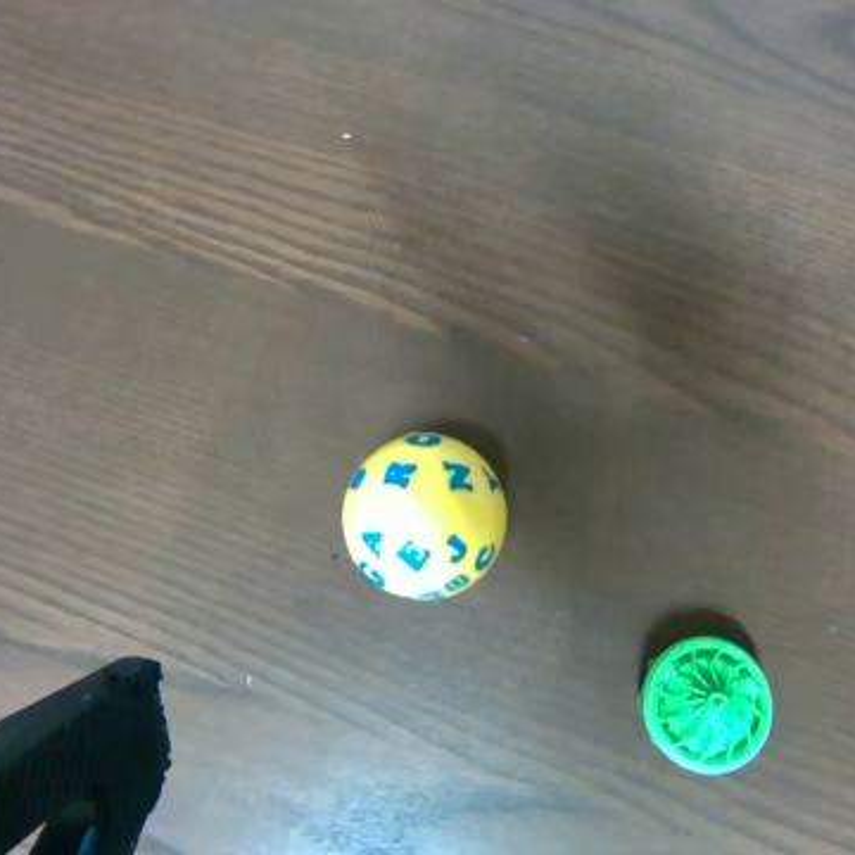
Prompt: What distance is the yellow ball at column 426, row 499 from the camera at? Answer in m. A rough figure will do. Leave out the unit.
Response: 0.29

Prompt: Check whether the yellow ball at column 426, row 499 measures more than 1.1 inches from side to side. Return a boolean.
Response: true

